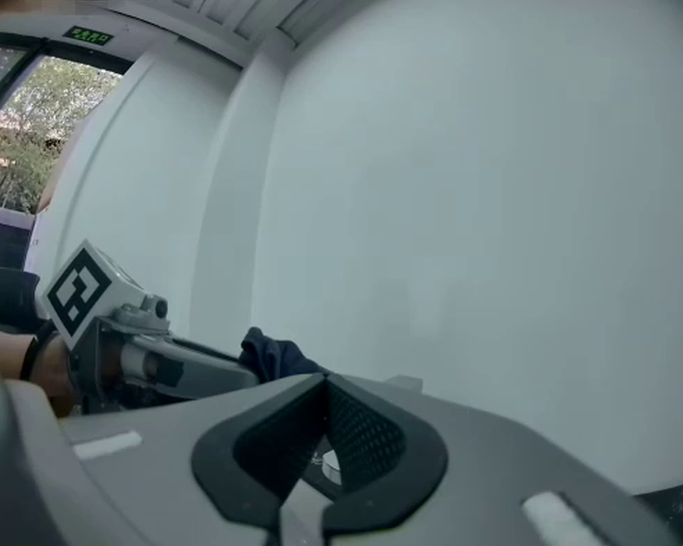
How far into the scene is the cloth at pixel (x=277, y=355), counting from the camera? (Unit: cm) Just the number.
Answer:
15.4
